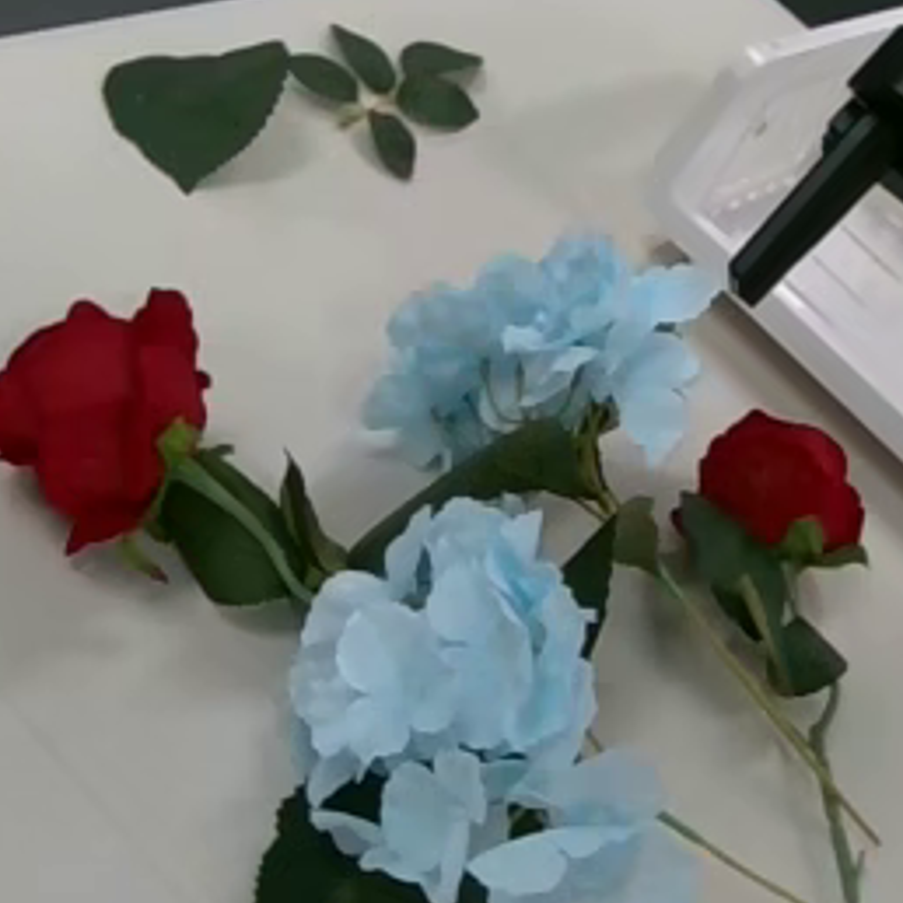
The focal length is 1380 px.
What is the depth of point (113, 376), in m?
0.448
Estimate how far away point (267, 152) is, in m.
0.672
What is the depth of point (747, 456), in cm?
59.9
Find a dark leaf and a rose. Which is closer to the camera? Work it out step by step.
Dark leaf: pixel (180, 117), depth ≈ 63.3 cm
Rose: pixel (92, 407), depth ≈ 44.2 cm
Compare the depths: 44.2 < 63.3
Closer to the camera: rose
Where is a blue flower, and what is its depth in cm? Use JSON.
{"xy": [565, 337], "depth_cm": 49.5}
